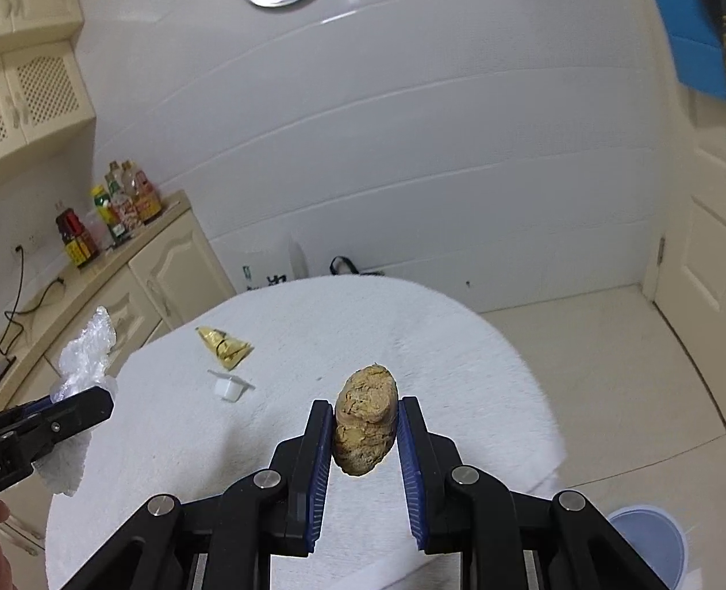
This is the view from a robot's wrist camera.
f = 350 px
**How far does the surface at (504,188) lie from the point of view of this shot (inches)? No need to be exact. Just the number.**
41

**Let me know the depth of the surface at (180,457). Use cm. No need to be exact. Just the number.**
27

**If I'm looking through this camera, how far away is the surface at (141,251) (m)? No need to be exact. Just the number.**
0.91

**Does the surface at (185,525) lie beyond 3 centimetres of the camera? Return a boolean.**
True

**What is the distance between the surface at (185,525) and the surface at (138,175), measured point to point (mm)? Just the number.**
1300

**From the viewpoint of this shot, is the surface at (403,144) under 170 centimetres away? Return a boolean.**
True

